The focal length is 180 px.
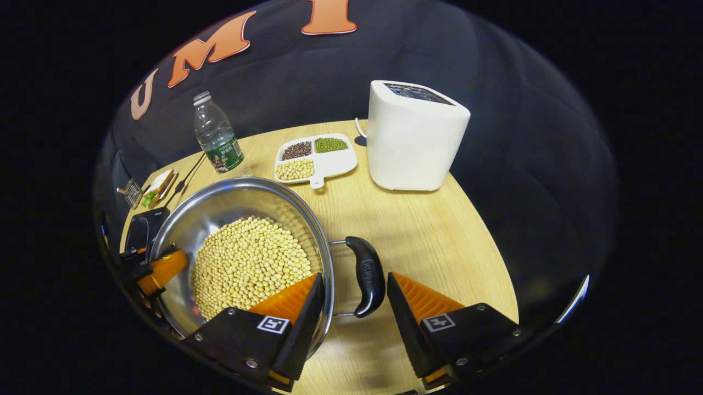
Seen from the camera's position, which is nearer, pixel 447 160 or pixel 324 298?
pixel 324 298

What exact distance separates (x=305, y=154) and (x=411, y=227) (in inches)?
10.01

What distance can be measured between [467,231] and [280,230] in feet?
0.89

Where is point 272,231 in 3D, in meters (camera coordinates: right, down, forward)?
(-0.106, 0.045, 0.212)

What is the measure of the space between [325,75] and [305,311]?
59.4 centimetres

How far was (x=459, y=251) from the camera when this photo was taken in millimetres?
205

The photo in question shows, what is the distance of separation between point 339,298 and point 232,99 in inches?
26.10

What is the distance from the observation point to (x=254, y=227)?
0.22 metres

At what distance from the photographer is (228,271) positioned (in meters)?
0.17

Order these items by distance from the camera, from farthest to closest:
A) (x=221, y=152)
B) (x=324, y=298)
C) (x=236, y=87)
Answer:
(x=236, y=87)
(x=221, y=152)
(x=324, y=298)

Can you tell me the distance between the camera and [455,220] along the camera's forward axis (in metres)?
0.24

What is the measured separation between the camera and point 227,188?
0.633 feet

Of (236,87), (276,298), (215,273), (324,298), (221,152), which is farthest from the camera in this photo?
(236,87)

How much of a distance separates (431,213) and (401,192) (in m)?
0.06

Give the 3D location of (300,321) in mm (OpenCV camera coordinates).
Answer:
(-28, 74, 70)

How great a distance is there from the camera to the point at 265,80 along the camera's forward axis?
14.21 inches

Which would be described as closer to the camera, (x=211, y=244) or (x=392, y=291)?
(x=392, y=291)

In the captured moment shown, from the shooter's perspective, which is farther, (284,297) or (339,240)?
(339,240)

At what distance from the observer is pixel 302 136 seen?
42.3cm

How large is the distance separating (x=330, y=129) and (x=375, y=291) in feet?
1.50

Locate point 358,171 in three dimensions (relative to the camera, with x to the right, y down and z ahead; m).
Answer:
(0.011, -0.061, 0.317)

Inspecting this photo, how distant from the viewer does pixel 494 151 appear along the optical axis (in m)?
0.46

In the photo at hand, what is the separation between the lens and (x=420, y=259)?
0.20 meters
